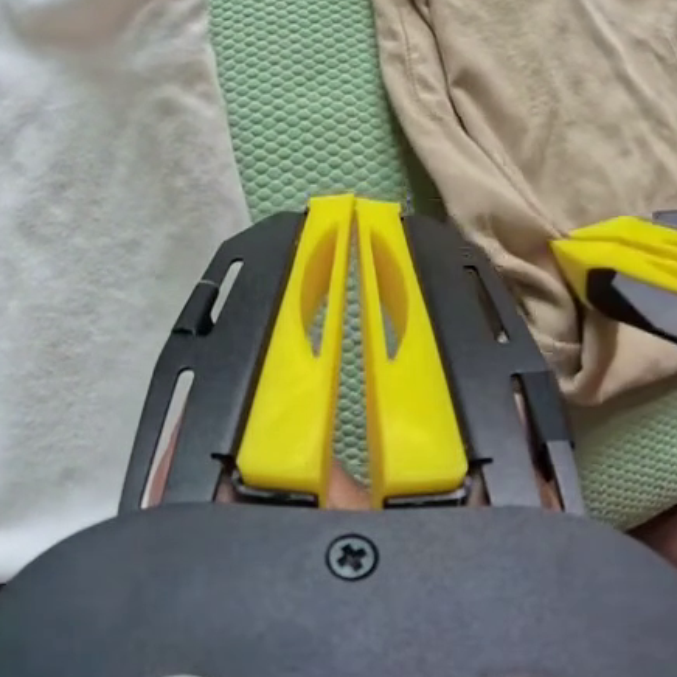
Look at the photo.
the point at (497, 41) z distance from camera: 242 millimetres
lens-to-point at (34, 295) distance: 191 millimetres
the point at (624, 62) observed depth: 253 millimetres
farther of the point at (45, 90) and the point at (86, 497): the point at (86, 497)
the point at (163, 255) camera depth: 195 millimetres
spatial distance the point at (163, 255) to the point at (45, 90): 107 millimetres
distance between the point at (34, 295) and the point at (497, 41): 331 millimetres
